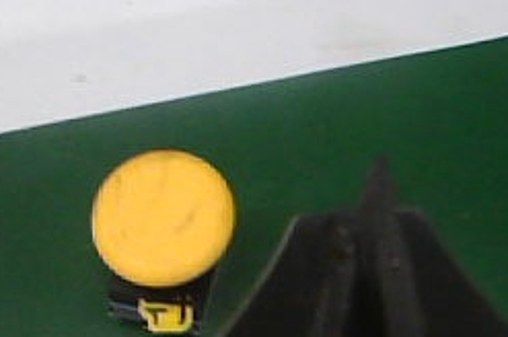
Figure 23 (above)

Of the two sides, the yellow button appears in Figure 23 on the left.
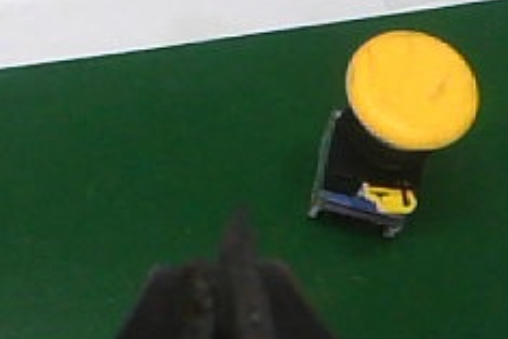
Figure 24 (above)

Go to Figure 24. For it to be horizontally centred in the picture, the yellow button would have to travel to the left.
